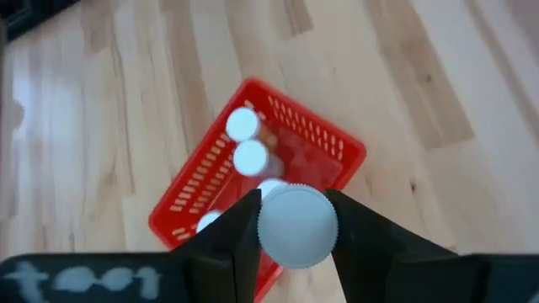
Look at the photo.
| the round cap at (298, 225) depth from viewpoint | 8.6 centimetres |
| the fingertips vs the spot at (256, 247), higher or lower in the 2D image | higher |
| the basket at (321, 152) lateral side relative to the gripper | right |
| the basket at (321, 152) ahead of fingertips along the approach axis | 13.5 centimetres |
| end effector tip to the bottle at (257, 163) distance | 9.5 centimetres |
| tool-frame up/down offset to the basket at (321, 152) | 2.7 centimetres down |
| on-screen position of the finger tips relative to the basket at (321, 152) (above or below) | below |
